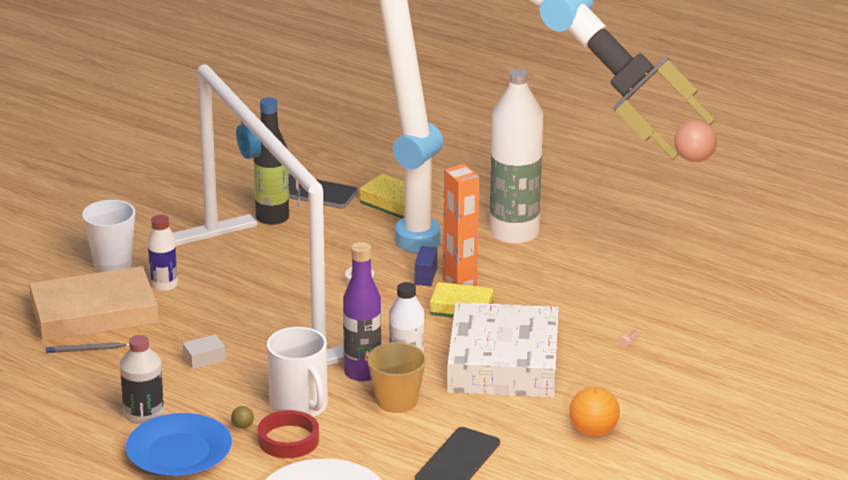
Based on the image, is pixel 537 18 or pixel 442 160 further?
pixel 537 18

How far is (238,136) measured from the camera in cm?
379.8

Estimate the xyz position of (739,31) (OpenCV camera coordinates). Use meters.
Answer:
(0.653, -0.431, 4.755)

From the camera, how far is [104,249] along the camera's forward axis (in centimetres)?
388.9

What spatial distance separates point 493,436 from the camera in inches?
138.29

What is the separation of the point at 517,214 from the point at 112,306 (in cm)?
72.5

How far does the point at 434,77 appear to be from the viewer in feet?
14.990

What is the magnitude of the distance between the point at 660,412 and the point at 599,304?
321 millimetres

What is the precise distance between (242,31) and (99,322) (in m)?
1.145

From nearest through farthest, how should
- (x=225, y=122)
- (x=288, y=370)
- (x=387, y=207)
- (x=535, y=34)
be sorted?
(x=288, y=370)
(x=387, y=207)
(x=225, y=122)
(x=535, y=34)

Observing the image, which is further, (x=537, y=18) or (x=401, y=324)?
(x=537, y=18)

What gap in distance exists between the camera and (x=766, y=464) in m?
3.468

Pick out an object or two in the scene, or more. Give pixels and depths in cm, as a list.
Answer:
- bottle (270, 173): 401.8 cm

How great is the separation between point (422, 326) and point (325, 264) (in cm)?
38.0

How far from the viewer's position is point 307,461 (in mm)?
3441

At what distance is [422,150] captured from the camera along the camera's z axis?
3.883 m

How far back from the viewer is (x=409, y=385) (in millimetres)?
3547

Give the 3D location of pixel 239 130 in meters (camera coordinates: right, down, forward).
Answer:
(-0.304, -0.180, 3.787)
